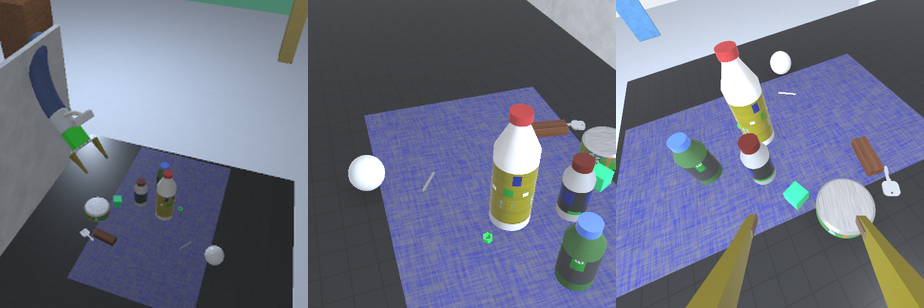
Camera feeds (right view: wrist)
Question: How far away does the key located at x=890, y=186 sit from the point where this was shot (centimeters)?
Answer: approximately 28.4 cm

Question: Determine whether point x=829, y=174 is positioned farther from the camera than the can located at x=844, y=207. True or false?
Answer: true

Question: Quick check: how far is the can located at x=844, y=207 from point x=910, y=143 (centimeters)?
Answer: approximately 20.0 cm

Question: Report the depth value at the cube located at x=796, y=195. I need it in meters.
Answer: approximately 0.285 m

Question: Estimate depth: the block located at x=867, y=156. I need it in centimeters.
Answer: approximately 30.5 cm

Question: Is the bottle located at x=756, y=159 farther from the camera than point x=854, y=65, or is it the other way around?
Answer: point x=854, y=65

